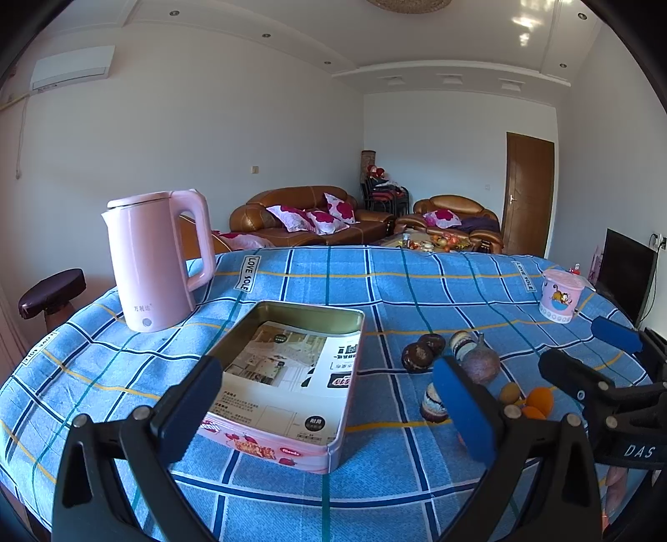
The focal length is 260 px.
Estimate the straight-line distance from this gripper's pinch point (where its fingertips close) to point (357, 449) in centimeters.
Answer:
12.3

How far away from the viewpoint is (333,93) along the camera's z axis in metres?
3.205

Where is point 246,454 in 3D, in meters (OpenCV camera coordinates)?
(-0.069, 0.147, 0.179)

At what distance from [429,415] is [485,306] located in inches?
11.66

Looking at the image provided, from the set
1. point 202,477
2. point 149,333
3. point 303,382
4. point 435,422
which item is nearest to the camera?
point 202,477

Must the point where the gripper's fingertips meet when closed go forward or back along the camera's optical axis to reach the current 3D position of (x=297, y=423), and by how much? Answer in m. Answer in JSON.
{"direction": "forward", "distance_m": 0.083}

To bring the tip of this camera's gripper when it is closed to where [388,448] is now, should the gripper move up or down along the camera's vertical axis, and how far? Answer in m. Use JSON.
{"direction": "down", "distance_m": 0.106}

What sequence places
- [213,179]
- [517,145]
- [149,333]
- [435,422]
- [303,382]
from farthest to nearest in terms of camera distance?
[517,145] > [213,179] > [149,333] > [303,382] > [435,422]

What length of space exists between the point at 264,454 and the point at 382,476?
3.81 inches

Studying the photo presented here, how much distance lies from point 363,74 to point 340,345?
434.0cm

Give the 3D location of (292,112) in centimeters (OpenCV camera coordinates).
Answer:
(-43.6, -224.1, 274.5)

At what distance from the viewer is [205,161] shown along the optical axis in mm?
2066

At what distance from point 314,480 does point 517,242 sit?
14.878 feet

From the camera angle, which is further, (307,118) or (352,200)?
(352,200)

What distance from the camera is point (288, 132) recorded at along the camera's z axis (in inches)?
110.02

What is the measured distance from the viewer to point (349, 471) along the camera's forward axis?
0.545ft

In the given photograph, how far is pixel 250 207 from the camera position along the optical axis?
96.03 inches

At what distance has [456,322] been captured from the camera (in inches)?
14.59

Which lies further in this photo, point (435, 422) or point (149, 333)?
point (149, 333)

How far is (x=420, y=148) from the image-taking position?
3.682 metres

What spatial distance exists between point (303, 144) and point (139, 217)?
330.2 cm

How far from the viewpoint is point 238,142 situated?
7.538ft

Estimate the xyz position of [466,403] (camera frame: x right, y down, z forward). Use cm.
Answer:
(5.0, 4.2, 7.4)

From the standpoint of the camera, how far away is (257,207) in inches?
95.60

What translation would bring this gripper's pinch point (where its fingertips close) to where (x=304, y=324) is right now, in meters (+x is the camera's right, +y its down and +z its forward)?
(-0.030, 0.019, 0.222)

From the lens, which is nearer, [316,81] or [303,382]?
[303,382]

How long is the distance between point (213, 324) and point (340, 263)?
26.4 cm
